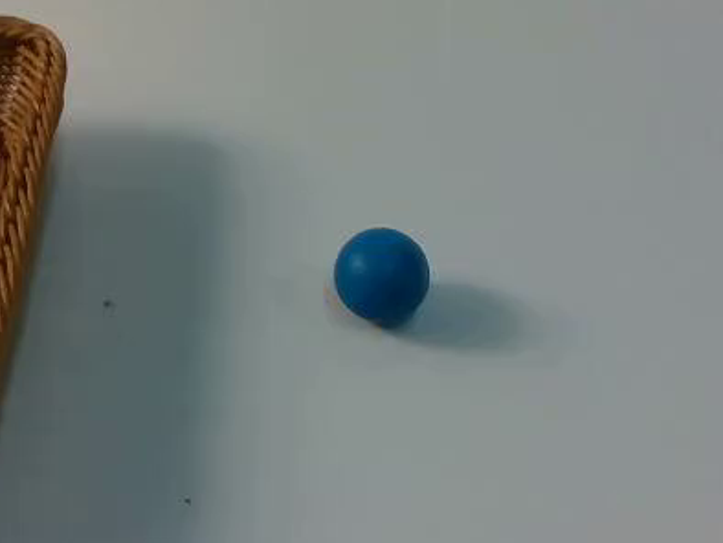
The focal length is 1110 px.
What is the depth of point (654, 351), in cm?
51.5
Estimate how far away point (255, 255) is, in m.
0.561
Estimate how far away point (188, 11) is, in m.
0.706
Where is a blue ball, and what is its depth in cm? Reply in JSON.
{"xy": [384, 272], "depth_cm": 50.0}
